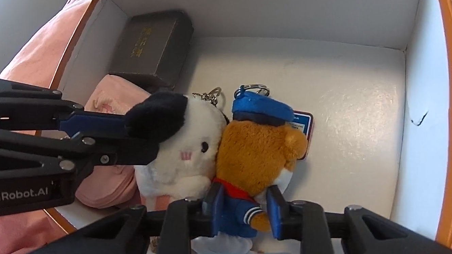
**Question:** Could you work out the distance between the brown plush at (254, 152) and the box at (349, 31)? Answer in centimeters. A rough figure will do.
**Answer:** Roughly 12 cm

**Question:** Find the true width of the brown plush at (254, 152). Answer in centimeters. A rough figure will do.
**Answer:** Roughly 4 cm

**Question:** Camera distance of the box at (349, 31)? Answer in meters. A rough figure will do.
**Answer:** Roughly 0.18 m

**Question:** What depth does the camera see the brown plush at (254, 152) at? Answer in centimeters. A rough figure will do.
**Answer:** Roughly 15 cm

